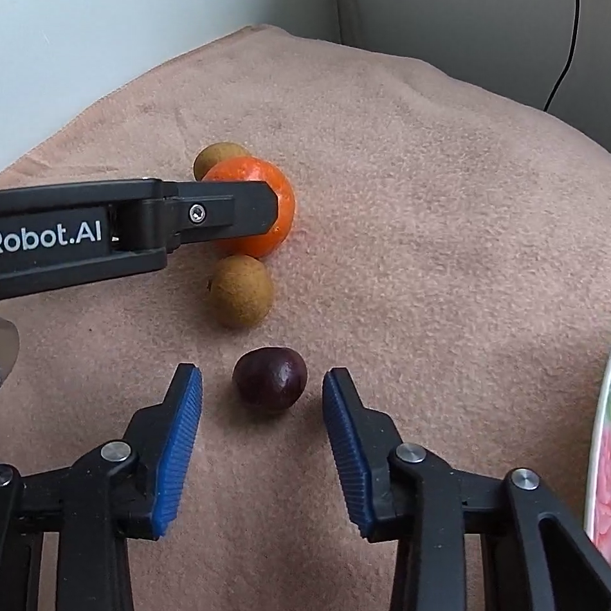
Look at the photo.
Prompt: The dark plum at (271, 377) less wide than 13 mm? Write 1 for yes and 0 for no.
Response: 0

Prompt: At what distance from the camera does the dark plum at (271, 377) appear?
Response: 119 mm

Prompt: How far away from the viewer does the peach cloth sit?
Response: 145 mm

